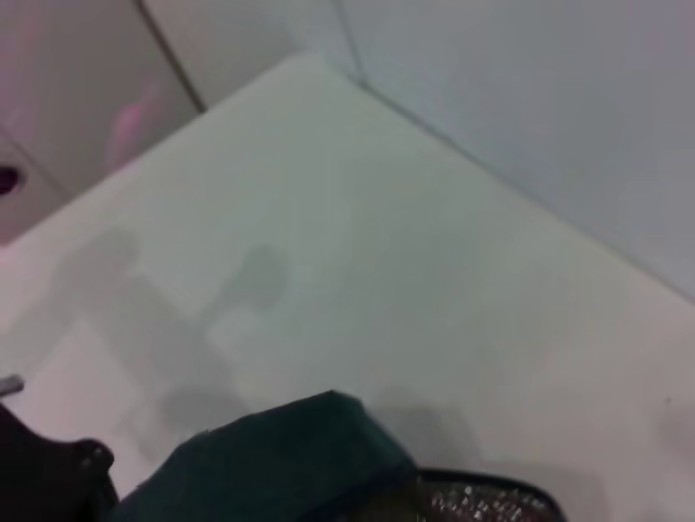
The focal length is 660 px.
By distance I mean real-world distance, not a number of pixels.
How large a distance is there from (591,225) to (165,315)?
13.63 inches

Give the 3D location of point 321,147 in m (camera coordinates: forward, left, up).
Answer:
(0.619, 0.031, 0.110)

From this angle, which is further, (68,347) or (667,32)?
(68,347)

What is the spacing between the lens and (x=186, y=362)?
516 mm

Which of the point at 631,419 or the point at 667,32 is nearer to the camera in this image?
the point at 667,32

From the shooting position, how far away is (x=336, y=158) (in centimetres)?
60.7

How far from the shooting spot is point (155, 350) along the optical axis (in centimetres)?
52.9

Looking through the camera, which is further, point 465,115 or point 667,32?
point 465,115

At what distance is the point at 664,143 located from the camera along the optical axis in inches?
15.02

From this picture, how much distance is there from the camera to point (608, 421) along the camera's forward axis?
1.376 feet

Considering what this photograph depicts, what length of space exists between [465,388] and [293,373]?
127 millimetres

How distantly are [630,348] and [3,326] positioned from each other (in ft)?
1.678

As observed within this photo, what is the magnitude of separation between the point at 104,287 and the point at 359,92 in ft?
0.986

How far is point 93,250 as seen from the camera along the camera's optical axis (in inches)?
24.04

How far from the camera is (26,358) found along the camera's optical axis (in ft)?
1.826

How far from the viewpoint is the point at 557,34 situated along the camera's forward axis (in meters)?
0.389

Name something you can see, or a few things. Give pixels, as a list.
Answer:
- bag [281,461]

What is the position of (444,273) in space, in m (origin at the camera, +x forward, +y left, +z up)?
(0.508, -0.070, -0.008)
